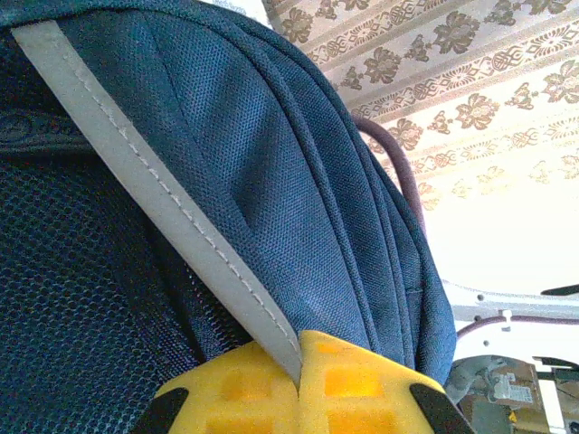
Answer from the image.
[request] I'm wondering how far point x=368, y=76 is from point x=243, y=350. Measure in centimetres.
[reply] 70.6cm.
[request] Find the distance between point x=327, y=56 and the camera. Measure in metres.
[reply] 0.715m.
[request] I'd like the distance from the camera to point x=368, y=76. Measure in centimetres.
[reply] 69.3cm.
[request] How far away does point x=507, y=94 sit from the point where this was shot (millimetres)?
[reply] 600mm.
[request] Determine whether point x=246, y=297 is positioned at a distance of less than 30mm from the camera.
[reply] No.
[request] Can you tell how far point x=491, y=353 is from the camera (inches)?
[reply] 10.8in.
